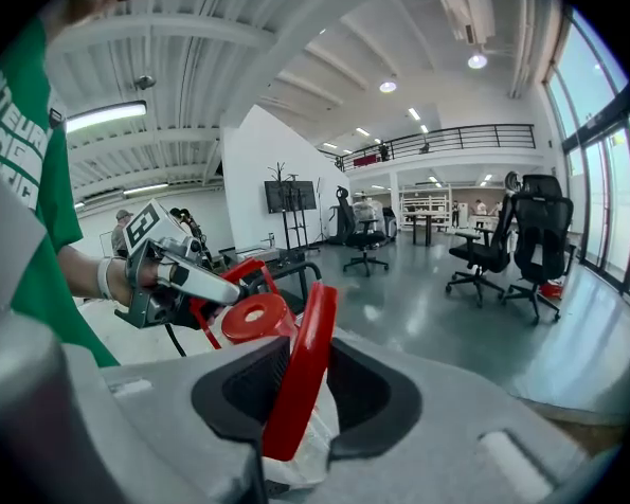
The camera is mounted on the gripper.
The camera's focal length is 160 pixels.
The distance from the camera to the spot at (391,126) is 5.40 m.
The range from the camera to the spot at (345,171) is 6.86 m.
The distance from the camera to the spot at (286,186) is 3.25 m.
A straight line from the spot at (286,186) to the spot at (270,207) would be 0.56 m long.
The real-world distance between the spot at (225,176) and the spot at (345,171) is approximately 6.07 m.
